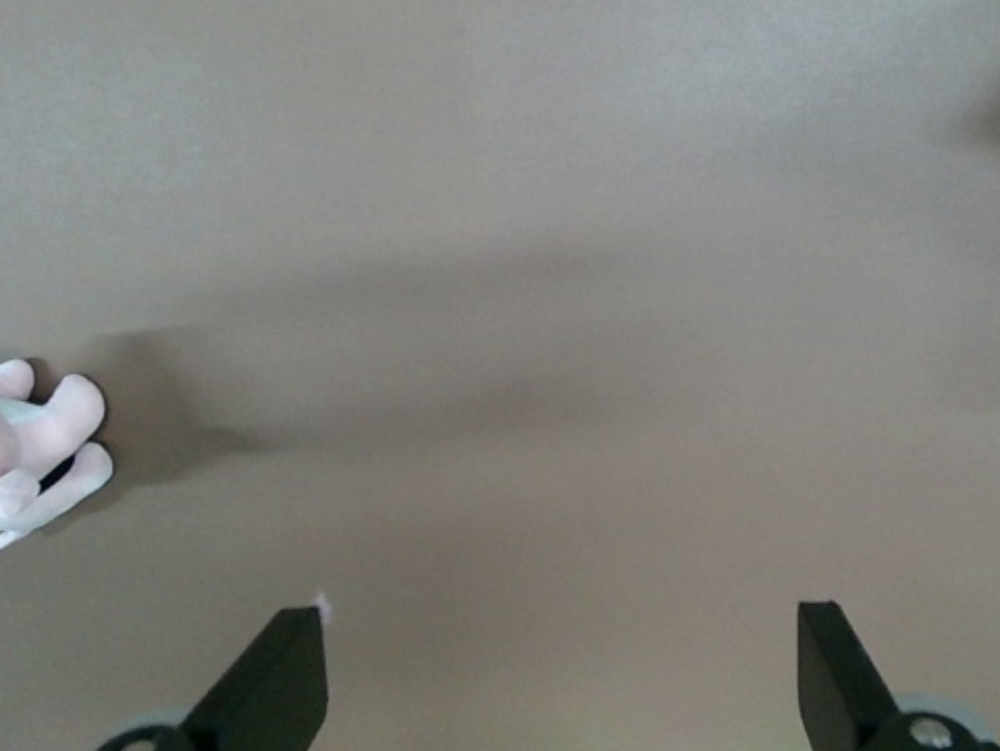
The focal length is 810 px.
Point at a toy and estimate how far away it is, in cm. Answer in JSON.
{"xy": [9, 442], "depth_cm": 52.7}
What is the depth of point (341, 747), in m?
0.677
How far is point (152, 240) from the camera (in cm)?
58.3
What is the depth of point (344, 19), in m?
0.544
